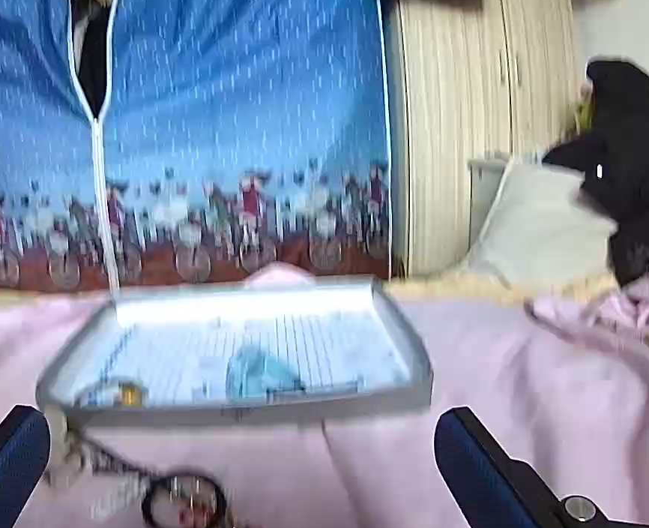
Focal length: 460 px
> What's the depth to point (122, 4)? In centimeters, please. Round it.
The distance between the lens and point (122, 4) is 97 cm.
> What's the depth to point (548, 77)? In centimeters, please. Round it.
The distance between the lens and point (548, 77) is 130 cm.
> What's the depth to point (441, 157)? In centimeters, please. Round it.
The distance between the lens and point (441, 157) is 131 cm.
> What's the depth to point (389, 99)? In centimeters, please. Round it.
The distance between the lens and point (389, 99) is 124 cm.
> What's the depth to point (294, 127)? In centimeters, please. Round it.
The distance between the lens and point (294, 127) is 113 cm.
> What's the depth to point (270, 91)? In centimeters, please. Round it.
The distance between the lens and point (270, 91) is 110 cm.
